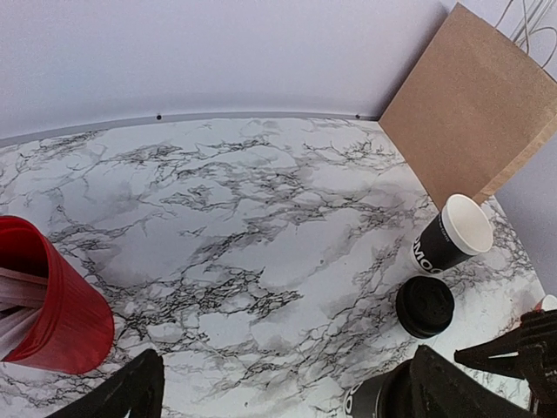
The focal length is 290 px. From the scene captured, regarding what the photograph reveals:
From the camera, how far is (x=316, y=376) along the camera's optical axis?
0.30 metres

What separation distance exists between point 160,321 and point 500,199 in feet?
2.59

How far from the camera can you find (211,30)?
373 millimetres

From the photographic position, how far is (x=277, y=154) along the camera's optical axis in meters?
0.47

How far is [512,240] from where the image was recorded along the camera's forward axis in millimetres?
518

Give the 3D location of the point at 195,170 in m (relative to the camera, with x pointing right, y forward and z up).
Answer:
(-0.128, 0.409, 0.064)

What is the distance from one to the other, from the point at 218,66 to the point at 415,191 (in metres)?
0.41

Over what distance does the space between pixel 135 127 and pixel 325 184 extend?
1.065 feet

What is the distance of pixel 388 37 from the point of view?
456 mm

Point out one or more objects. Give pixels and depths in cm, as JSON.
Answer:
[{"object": "open black cup", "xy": [452, 235], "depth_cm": 32.7}]

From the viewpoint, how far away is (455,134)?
1.433ft

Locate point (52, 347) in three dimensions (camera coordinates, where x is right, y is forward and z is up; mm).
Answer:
(-164, 149, -94)

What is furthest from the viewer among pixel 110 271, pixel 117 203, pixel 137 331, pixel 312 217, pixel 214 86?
pixel 214 86

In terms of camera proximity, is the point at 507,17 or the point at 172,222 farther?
the point at 507,17

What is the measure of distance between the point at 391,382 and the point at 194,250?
259 millimetres

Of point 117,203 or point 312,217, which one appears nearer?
point 117,203

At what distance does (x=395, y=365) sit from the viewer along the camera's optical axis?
1.052ft

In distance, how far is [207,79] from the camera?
0.45m
